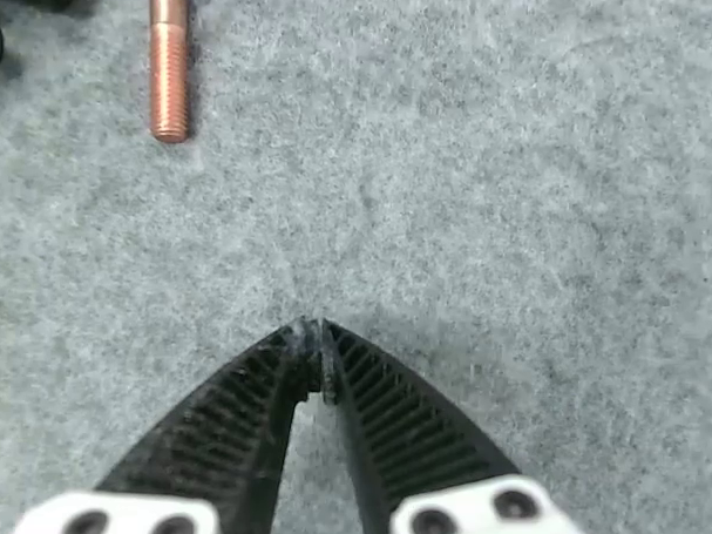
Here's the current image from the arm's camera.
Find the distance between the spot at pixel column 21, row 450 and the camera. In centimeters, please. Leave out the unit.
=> 13.0
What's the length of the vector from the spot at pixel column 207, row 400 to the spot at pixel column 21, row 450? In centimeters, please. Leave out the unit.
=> 6.3
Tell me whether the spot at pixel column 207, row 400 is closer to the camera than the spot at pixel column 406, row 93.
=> Yes.
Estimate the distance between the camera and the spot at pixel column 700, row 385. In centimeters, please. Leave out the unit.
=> 15.2
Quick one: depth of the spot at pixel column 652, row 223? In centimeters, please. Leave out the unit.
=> 15.9
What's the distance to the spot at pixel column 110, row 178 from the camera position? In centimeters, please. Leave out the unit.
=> 14.0
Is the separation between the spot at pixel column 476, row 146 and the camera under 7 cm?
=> No.
